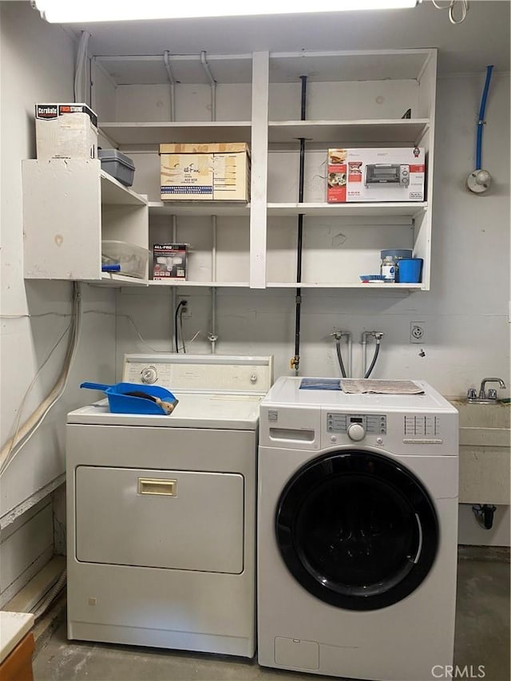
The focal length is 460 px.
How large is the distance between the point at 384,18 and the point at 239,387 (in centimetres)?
173

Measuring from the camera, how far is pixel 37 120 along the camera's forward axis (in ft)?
5.88

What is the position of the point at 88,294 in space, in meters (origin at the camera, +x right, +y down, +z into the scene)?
(-0.83, -0.23, 2.31)

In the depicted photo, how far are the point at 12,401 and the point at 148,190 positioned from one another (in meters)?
1.37

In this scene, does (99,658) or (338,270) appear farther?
(338,270)

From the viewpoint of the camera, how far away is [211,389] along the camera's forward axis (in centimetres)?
228

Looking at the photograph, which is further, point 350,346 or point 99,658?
point 350,346

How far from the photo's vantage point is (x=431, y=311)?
2.51m

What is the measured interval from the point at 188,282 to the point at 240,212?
498 mm

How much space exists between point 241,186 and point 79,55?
957mm

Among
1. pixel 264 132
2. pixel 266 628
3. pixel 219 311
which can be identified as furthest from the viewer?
pixel 219 311

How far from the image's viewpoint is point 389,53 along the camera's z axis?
218 centimetres

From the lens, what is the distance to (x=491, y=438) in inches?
92.3

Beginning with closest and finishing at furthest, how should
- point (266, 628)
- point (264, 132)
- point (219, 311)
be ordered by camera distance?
point (266, 628)
point (264, 132)
point (219, 311)

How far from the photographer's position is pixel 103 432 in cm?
181

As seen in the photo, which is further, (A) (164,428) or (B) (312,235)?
(B) (312,235)

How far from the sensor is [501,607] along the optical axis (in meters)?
2.13

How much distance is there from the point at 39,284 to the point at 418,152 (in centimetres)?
177

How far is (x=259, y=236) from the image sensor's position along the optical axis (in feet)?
7.40

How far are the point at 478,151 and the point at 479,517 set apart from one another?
1.94 meters

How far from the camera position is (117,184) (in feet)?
6.37

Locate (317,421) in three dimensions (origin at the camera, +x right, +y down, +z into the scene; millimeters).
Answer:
(222, 292, 1666)

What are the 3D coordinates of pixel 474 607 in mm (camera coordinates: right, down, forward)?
(1001, 1221, 2123)
